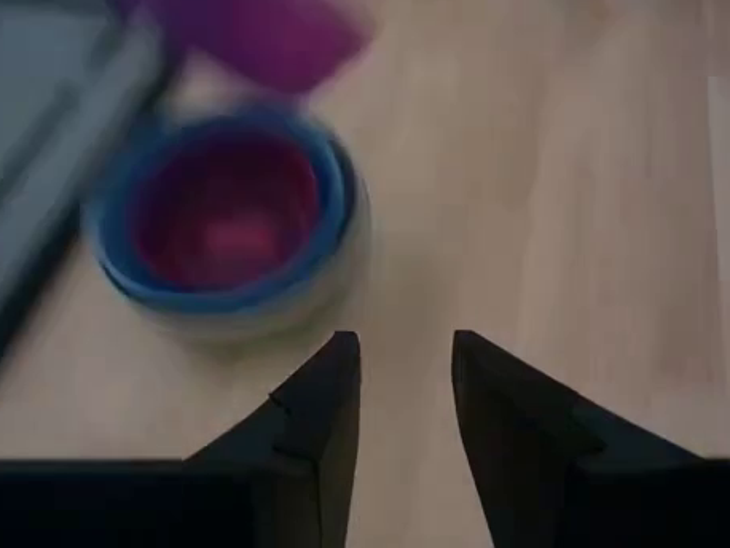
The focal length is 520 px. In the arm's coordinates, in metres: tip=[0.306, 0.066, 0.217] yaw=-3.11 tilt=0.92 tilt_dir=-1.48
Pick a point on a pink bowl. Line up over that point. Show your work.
Pink bowl: at (225, 214)
Going straight down, the gripper lands at: (415, 509)
Offset right in the image ≈ -0.119 m
Offset up in the image ≈ 0.179 m
Image right, in the arm's axes = (cos(yaw), sin(yaw)) = (cos(-3.11), sin(-3.11)) = (-1.000, -0.032)
Image up, in the arm's axes = (-sin(yaw), cos(yaw)) = (0.032, -1.000)
Move = offset right × image right + offset up × image up = -0.119 × (-1.000, -0.032) + 0.179 × (0.032, -1.000) = (0.125, -0.175) m
Target = tip + move = (0.306, 0.066) + (0.125, -0.175) = (0.431, -0.109) m
Length of the move = √(0.125² + (-0.175)²) = 0.215 m
Lined up before moving (within 0.02 m)? 0.215 ≥ 0.02, so no
